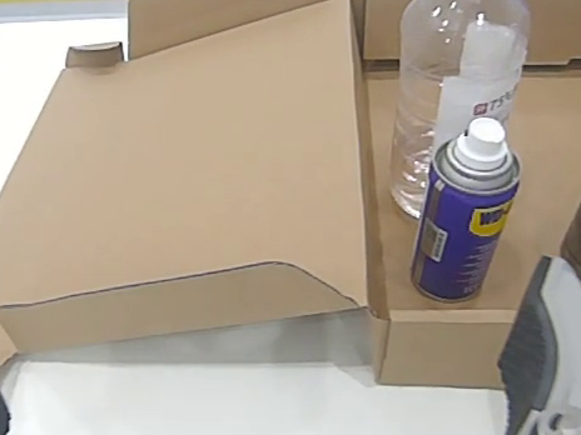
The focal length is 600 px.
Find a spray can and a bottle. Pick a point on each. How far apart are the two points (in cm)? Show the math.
Spray can: at (473, 181), depth ≈ 29.0 cm
Bottle: at (462, 35), depth ≈ 30.0 cm
Difference across the image ≈ 7.5 cm
Depth difference = 30.0 - 29.0 = 1.0 cm
Straight-line distance = √(difference across the image² + depth difference²) = √(7.5² + 1.0²) = 7.6 cm
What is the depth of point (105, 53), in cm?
54.6
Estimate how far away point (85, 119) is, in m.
0.497
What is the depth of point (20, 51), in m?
0.605
